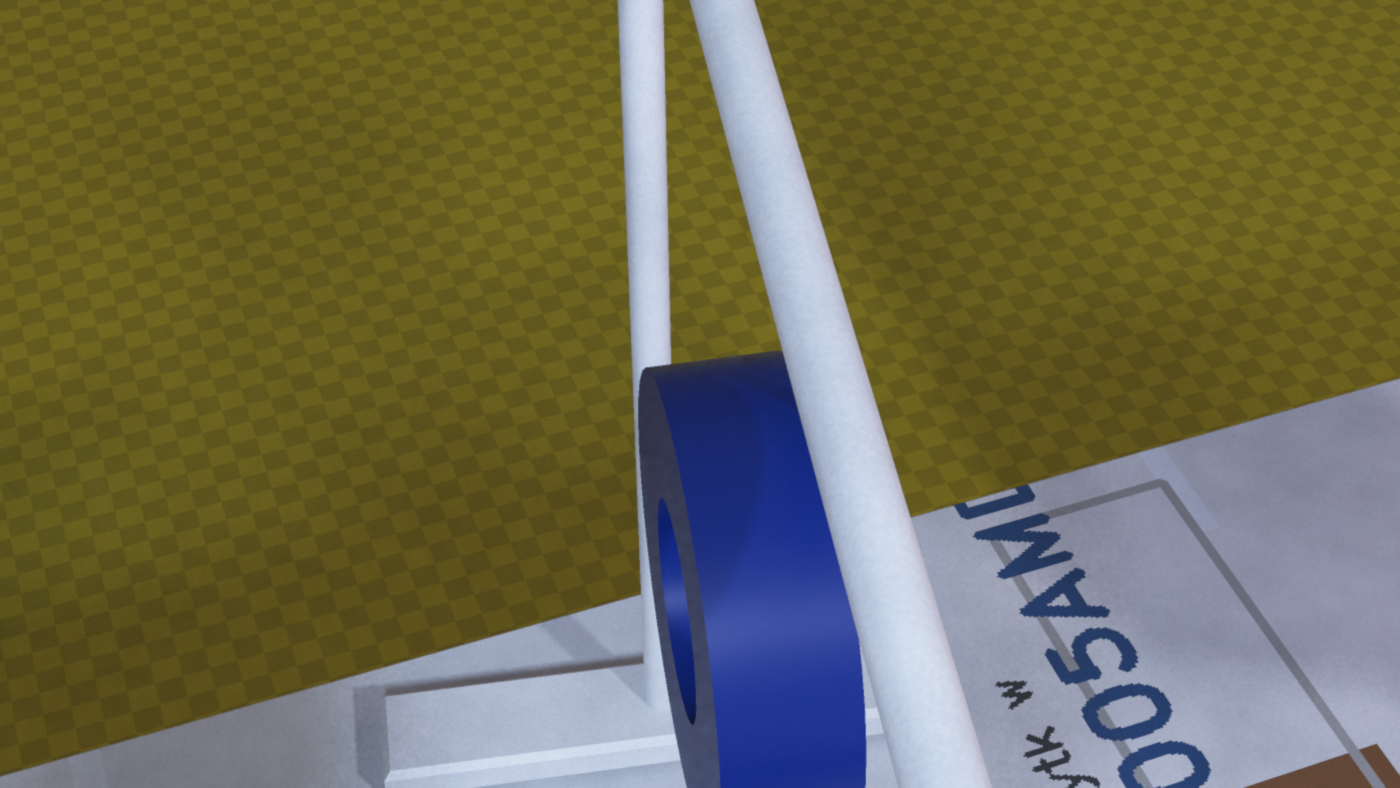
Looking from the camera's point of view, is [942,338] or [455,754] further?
[942,338]

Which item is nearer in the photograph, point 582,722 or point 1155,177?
point 582,722

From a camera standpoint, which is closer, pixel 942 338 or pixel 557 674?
pixel 557 674

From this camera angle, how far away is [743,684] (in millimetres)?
267

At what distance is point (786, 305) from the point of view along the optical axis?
0.27 meters

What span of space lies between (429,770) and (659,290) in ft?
0.58

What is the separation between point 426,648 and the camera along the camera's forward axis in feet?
5.18

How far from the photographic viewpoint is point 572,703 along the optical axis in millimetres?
613

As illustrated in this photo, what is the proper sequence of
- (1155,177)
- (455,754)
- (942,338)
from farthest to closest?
(1155,177) > (942,338) > (455,754)

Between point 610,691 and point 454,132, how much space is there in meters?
1.45

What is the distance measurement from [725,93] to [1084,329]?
1549 mm

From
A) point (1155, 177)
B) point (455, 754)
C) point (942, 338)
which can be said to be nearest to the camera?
point (455, 754)

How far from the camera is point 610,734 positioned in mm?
605

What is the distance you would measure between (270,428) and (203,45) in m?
0.55

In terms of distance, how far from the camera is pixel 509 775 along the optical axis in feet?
1.98

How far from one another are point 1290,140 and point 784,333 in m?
1.83

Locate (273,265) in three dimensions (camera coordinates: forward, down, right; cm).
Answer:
(188.2, -11.3, -37.4)

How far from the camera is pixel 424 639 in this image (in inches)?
62.38

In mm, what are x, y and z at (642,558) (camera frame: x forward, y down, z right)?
(567, 43, -15)

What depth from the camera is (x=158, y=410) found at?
1.76 metres

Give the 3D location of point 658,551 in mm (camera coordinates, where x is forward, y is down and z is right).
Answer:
(315, 23, -6)

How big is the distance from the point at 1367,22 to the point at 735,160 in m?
1.98

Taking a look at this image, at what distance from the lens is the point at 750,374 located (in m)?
0.29
